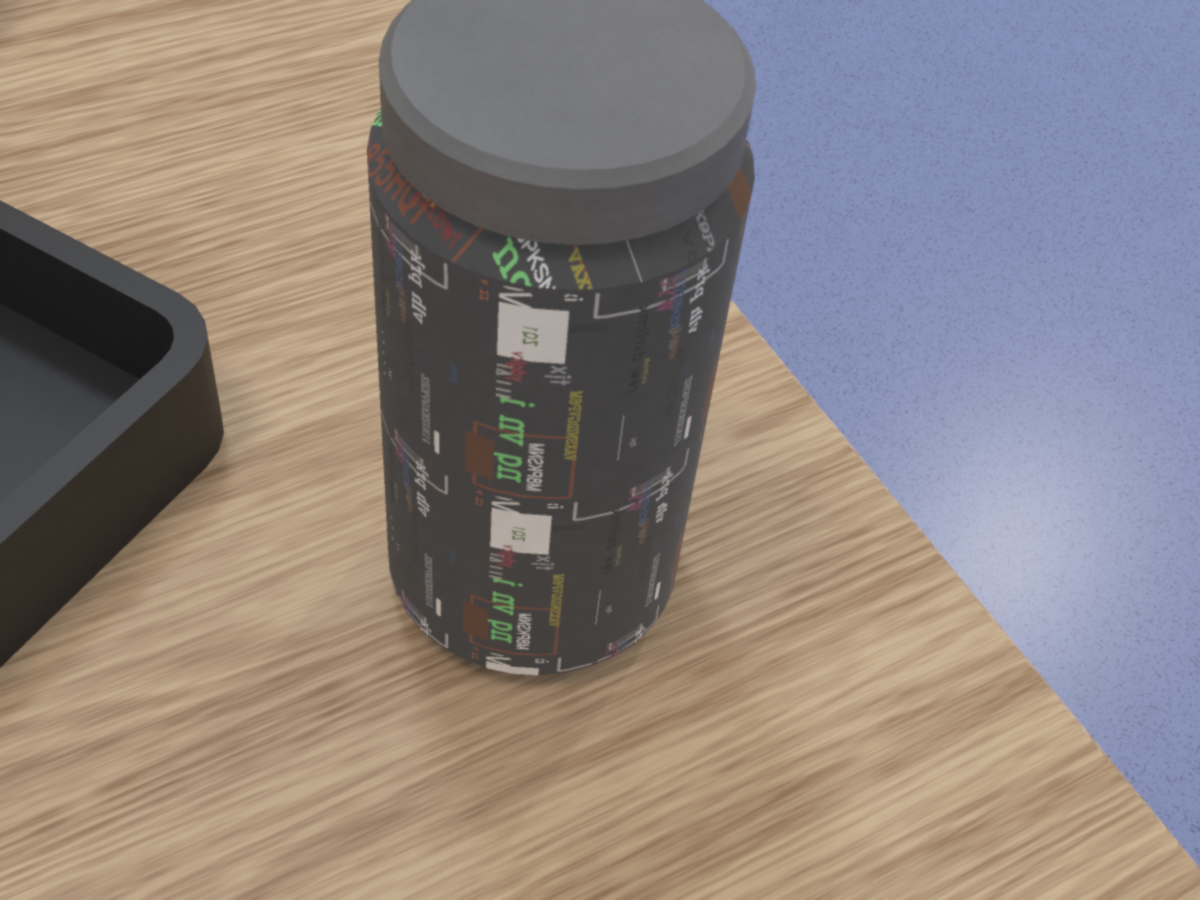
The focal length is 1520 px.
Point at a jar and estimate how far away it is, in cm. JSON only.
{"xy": [550, 309], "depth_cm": 23.9}
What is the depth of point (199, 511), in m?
0.351
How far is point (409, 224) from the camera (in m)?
0.241
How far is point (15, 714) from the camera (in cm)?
31.4
